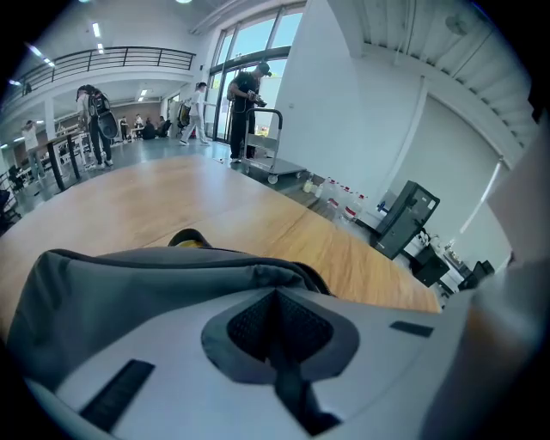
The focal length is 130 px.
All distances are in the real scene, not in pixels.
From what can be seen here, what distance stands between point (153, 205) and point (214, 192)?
0.144 meters

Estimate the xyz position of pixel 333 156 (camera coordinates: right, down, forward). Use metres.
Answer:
(0.998, -1.088, 1.909)

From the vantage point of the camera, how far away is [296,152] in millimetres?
2230

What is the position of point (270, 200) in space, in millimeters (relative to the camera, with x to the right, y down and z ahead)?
(-7, -54, 323)

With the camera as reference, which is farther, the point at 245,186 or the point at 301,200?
the point at 301,200

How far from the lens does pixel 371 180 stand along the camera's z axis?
66.87 inches

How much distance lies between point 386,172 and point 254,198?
223.9cm

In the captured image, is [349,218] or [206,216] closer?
[206,216]

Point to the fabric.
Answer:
(130, 283)

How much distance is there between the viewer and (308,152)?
2104 millimetres

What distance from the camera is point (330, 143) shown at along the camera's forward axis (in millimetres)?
1837

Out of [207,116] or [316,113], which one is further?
[207,116]

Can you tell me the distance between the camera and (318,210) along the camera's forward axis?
1.797 metres

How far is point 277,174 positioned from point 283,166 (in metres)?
0.460

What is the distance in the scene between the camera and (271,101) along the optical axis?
2199 mm

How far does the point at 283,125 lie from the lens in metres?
2.131

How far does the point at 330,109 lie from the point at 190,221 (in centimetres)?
251.0

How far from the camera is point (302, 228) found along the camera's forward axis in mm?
268
